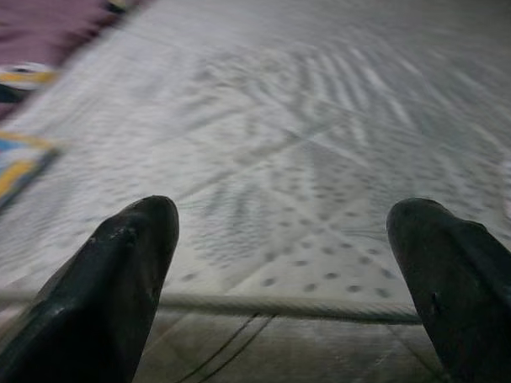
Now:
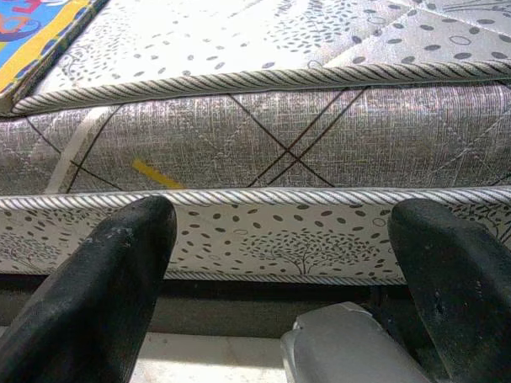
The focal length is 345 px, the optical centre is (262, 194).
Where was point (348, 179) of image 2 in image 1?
out of view
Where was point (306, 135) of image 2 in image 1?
[216, 358]
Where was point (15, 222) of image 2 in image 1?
out of view
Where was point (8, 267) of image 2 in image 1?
out of view
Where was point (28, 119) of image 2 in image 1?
out of view
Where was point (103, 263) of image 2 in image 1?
on the gripper
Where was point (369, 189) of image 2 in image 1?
out of view
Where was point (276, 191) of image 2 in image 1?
out of view
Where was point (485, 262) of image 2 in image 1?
on the gripper
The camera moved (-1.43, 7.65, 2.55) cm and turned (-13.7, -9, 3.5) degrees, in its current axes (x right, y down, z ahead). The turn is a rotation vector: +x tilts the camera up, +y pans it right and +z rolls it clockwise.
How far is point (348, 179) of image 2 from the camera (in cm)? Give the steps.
Match in image 1: out of view, so can't triangulate
Depth by eye ≈ 20.1 cm
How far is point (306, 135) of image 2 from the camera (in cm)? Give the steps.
Match in image 1: (216, 358)
Lens distortion: small
Without the rotation = (216, 358) rotated by (13.7, 9, -3.5) degrees = (279, 265)
Disparity in y = 265 - 135 = 130 px
Pixels from centre = 265 - 194 = 71 px
Depth = (focal length * move down - pixels from centre * move ahead) / disparity = (345 * 7.65 - 71 * 2.55) / 130 = (2639.25 - 181.05) / 130 = 2458.2 / 130 = 18.9 cm
